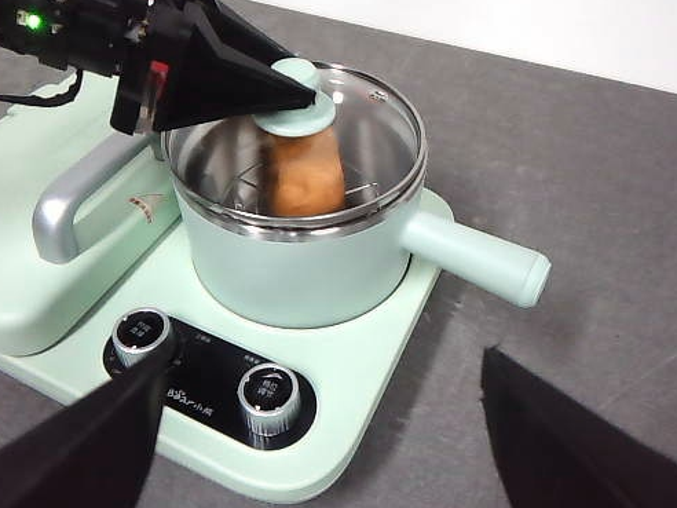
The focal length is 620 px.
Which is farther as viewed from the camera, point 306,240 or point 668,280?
point 668,280

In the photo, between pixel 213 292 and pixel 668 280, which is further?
pixel 668 280

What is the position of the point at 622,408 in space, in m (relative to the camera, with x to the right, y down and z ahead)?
(0.184, 0.100, 0.415)

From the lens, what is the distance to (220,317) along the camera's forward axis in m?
0.39

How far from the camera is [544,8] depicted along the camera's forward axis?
676 millimetres

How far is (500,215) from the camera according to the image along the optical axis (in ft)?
1.76

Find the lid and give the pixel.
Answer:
[344,123]

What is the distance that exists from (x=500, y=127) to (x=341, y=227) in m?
0.36

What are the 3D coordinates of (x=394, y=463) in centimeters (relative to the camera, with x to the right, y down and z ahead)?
(3.4, 12.7, 38.8)

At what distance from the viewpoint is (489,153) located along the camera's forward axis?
0.59 m

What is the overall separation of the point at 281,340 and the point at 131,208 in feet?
0.44

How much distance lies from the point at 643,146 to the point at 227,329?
45.0 centimetres

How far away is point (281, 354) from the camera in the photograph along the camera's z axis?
372 millimetres

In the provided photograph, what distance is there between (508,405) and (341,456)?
0.792ft

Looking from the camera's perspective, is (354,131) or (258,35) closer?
(258,35)

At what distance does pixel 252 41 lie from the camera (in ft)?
1.15

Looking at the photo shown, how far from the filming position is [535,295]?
337mm

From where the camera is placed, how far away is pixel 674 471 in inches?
3.19

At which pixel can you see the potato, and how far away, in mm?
(302, 174), 364 mm
